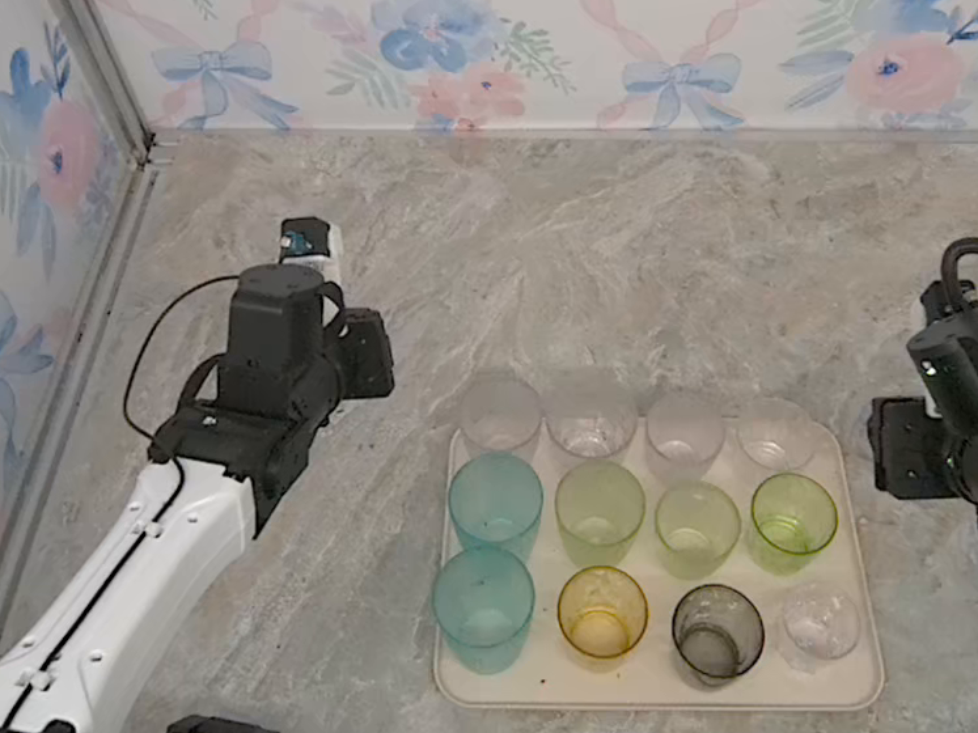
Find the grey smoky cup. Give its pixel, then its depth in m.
(718, 635), 0.848 m
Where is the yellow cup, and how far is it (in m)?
(602, 615), 0.854 m
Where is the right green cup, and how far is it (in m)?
(794, 515), 0.903 m
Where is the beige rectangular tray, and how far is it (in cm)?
(626, 584), 81.0 cm
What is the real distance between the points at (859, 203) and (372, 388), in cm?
68.0
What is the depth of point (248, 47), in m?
1.186
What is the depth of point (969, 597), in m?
0.880
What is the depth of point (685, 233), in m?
1.156
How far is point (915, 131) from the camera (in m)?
1.290
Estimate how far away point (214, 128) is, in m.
1.275
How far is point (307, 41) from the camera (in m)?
1.174
